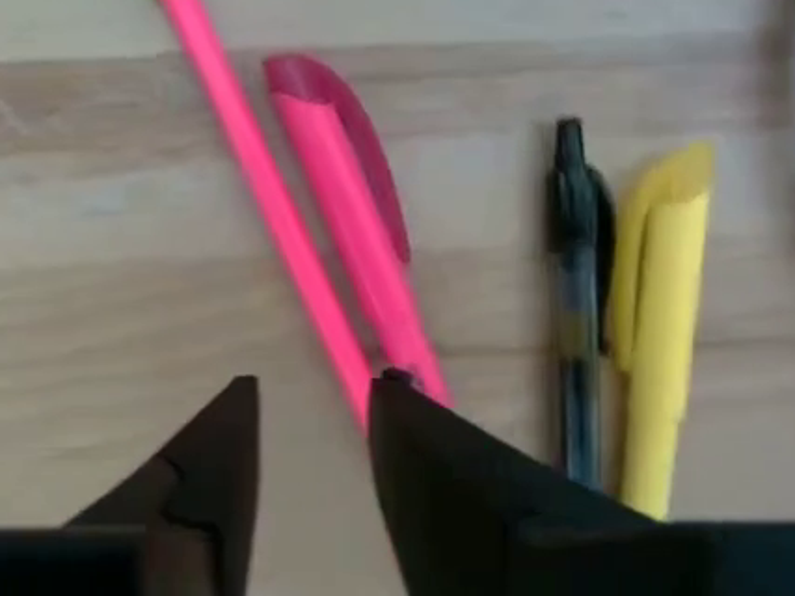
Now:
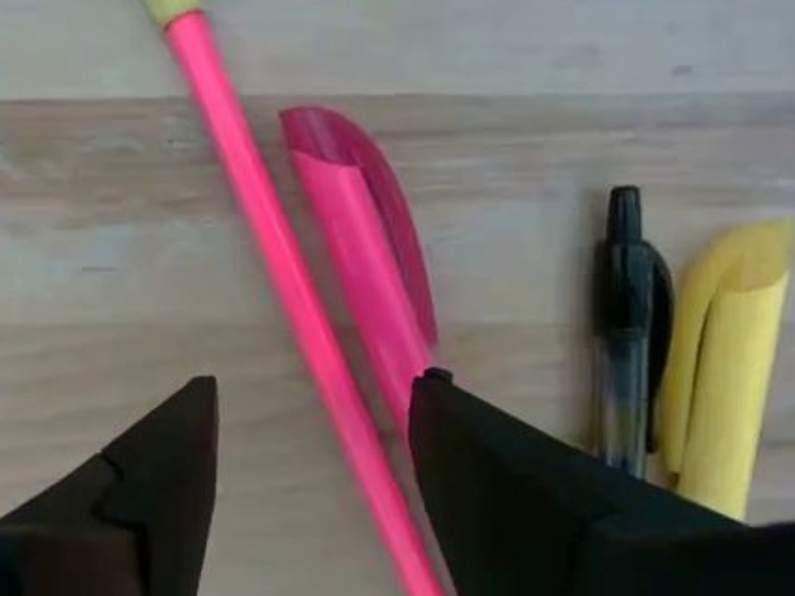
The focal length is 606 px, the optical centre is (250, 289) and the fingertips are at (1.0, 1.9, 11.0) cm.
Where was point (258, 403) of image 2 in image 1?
[256, 327]
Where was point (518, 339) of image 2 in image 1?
[483, 260]
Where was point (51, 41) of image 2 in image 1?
[53, 7]
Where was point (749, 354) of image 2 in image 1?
[682, 263]
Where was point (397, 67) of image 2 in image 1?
[366, 19]
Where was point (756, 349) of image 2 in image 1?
[687, 258]
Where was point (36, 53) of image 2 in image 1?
[39, 17]
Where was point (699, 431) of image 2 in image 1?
[643, 334]
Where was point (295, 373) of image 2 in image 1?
[287, 299]
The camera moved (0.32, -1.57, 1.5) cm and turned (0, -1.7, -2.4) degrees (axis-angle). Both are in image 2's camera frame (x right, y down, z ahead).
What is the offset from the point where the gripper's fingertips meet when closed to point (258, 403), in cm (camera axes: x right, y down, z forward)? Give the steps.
Same point in image 1: (256, 327)
Lens distortion: small
Without the rotation = (256, 327) rotated by (0, 1.7, 2.4) degrees = (272, 328)
Parallax in y = 328 − 403 = -75 px
Pixels from centre = 328 − 289 = 39 px
Depth = (focal length × move down − pixels from centre × move ahead) / parallax = (606 × (-1.57) − 39 × 1.5) / (-75) = (-951.42 − 58.5) / (-75) = -1009.92 / (-75) = 13.5 cm
Right of the camera = (x − centre x) × depth / focal length = (258 − 250) × 13.5 / 606 = 0.2 cm
Down from the camera = (y − centre y) × depth / focal length = (403 − 289) × 13.5 / 606 = 2.5 cm
Offset = (right, down, depth) − fingertips = (0.2, 2.5, 13.5) − (1.0, 1.9, 11.0) = (-0.8, 0.6, 2.5) cm
Would closing now pinch that exact spot? no
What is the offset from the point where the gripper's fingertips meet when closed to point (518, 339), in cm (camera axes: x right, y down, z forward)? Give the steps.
Same point in image 1: (483, 260)
Lens distortion: small
Without the rotation = (483, 260) rotated by (0, 1.7, 2.4) degrees = (505, 270)
Parallax in y = 270 − 339 = -69 px
Pixels from centre = 270 − 289 = -19 px
Depth = (focal length × move down − pixels from centre × move ahead) / parallax = (606 × (-1.57) − (-19) × 1.5) / (-69) = (-951.42 − (-28.5)) / (-69) = -922.92 / (-69) = 13.4 cm
Right of the camera = (x − centre x) × depth / focal length = (518 − 250) × 13.4 / 606 = 5.9 cm
Down from the camera = (y − centre y) × depth / focal length = (339 − 289) × 13.4 / 606 = 1.1 cm
Offset = (right, down, depth) − fingertips = (5.9, 1.1, 13.4) − (1.0, 1.9, 11.0) = (4.9, -0.8, 2.4) cm
Would closing now pinch that exact spot? no
